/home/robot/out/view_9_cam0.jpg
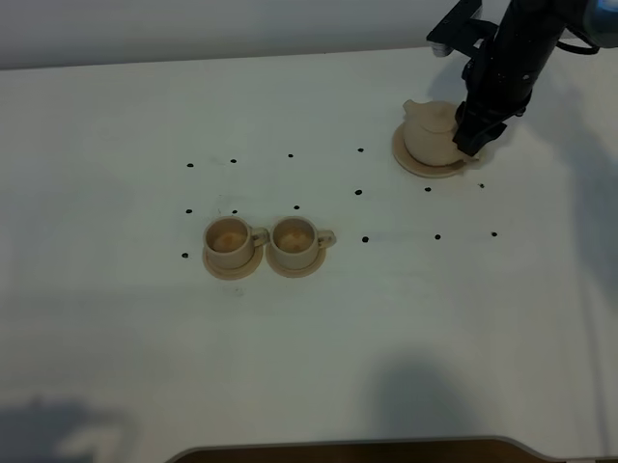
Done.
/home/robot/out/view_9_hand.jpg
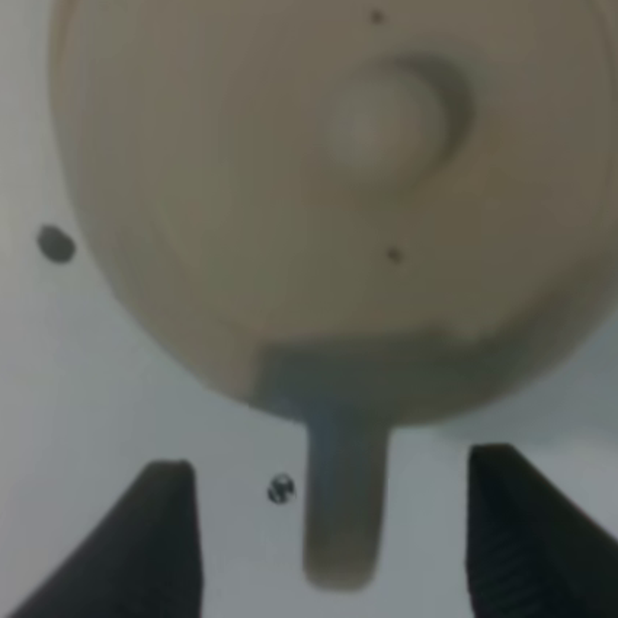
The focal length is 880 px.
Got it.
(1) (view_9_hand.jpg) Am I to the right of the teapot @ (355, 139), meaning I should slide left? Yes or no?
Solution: no
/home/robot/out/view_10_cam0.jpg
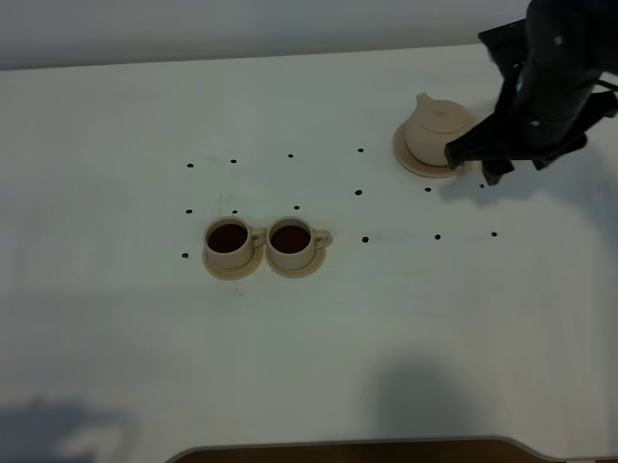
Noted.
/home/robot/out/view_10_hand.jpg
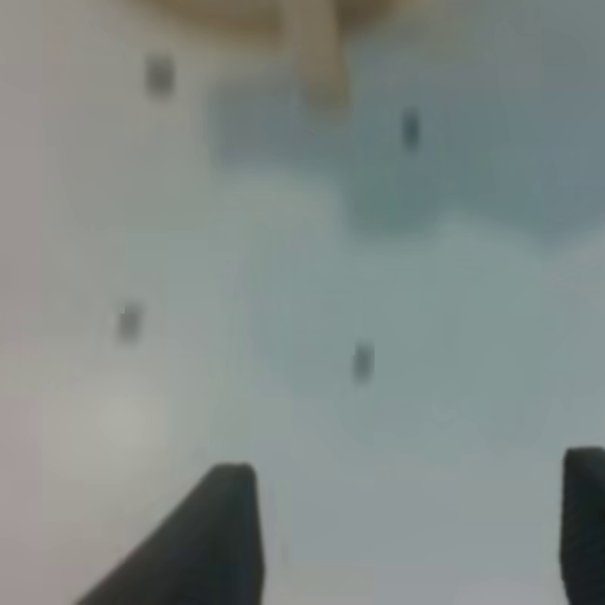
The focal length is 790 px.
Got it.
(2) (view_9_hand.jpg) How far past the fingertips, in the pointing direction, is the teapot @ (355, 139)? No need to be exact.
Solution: ~3 inches
